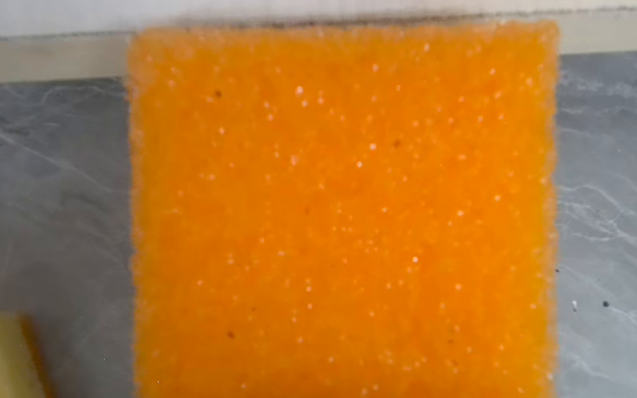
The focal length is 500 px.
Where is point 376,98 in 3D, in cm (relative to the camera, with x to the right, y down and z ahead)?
(0.9, -1.5, 8.2)

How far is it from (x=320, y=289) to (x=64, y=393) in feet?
0.37

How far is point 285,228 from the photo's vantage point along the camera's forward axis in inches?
3.15

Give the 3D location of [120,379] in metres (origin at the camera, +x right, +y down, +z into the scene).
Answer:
(-0.059, 0.051, 0.150)

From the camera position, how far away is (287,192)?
81mm

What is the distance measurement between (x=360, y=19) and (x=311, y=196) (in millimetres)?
39

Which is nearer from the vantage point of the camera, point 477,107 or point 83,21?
point 477,107

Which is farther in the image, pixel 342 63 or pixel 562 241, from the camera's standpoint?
pixel 562 241

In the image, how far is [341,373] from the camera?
7.7 cm

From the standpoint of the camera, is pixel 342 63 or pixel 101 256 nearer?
pixel 342 63

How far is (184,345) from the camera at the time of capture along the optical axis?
0.08m

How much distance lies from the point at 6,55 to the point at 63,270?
71 millimetres

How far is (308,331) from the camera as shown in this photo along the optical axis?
0.256 feet

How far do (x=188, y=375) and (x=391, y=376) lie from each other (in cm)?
3.2

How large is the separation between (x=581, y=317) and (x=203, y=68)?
0.13 m

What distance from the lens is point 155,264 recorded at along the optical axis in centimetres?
8.1

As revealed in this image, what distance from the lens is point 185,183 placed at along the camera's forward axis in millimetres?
82

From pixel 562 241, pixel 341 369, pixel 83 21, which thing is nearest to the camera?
pixel 341 369

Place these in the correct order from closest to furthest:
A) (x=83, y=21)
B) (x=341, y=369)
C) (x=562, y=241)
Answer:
1. (x=341, y=369)
2. (x=83, y=21)
3. (x=562, y=241)

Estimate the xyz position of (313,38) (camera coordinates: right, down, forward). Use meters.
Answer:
(-0.001, -0.024, 0.084)

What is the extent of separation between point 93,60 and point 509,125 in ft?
0.27

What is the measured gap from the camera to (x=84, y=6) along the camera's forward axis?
0.10 m

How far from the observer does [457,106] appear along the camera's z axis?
0.08 m
